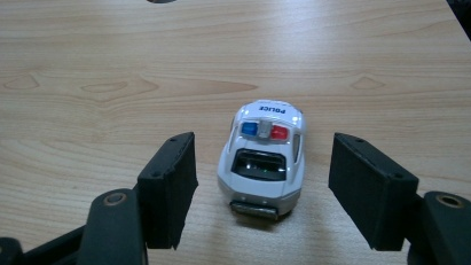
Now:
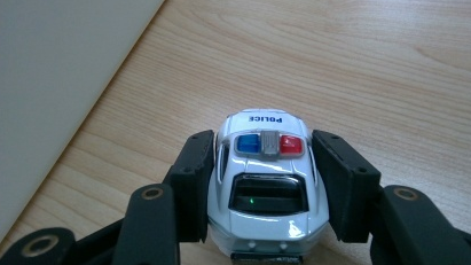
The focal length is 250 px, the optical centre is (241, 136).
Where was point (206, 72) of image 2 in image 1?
out of view
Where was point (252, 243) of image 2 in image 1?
moved
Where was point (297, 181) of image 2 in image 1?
moved
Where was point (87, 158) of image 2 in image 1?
out of view
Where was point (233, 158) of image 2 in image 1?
moved
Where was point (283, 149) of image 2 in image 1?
moved
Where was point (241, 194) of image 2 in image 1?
moved
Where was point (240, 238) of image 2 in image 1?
moved
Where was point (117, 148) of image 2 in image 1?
out of view
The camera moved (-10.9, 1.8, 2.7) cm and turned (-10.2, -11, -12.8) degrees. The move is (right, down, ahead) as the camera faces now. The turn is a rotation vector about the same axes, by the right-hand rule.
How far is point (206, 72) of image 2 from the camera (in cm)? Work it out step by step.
Match in image 1: out of view, so can't triangulate
Estimated depth ≈ 14.7 cm
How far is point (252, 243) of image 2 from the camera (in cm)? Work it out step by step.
Match in image 1: it moved, so can't triangulate
Estimated depth ≈ 6.8 cm
